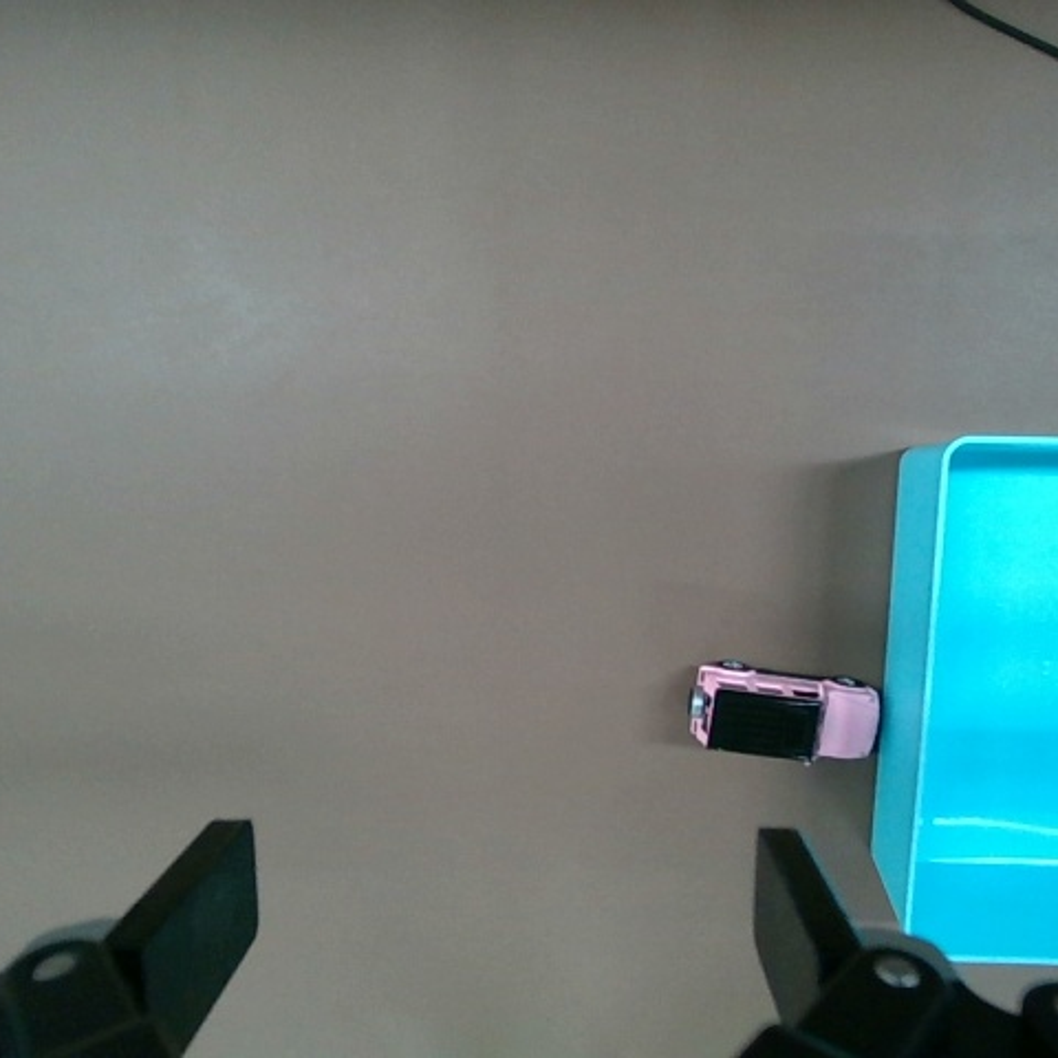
how wide would u say the jeep at 783,715 is
[centimeters] Roughly 5.5 cm.
What length does the jeep at 783,715 have? [centimeters] around 13.1 cm
How far would I have to move to get from the jeep at 783,715 to the bin at 918,726 in a straight line? [centimeters] Approximately 8.1 cm.
Compute the depth of the jeep at 783,715 in camera coordinates. [centimeters] Roughly 55.3 cm from the viewpoint.
